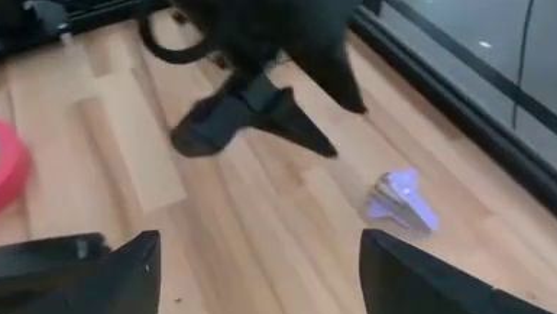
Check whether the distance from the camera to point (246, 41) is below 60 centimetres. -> Yep
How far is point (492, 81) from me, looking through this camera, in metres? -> Roughly 1.839 metres
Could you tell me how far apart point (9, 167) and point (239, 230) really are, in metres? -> Roughly 0.214 metres
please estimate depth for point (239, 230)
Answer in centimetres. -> Roughly 37.8 centimetres
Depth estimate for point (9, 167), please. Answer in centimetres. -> Roughly 39.2 centimetres
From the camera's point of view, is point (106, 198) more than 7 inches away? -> Yep
